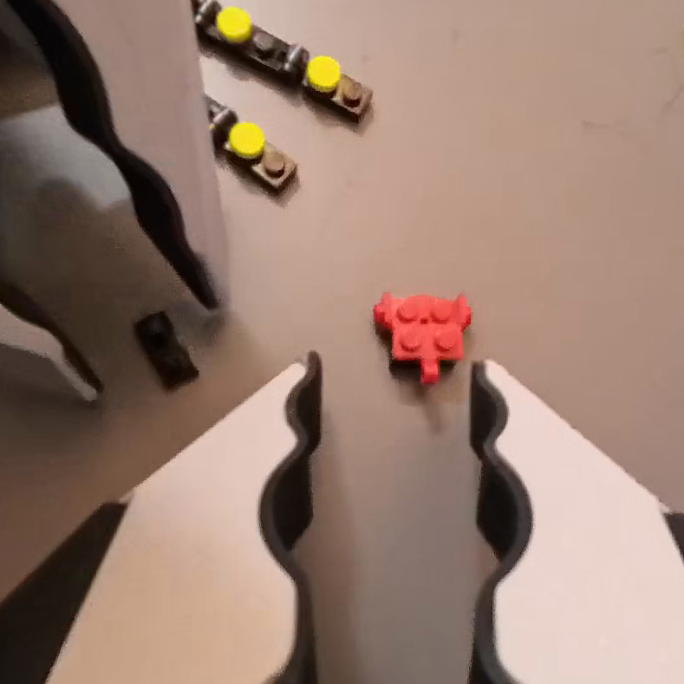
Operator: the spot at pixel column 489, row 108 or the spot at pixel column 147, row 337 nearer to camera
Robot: The spot at pixel column 147, row 337 is nearer.
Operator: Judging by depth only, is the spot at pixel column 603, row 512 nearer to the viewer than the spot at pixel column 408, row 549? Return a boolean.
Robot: True
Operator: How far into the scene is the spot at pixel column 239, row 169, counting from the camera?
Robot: It's about 179mm away.
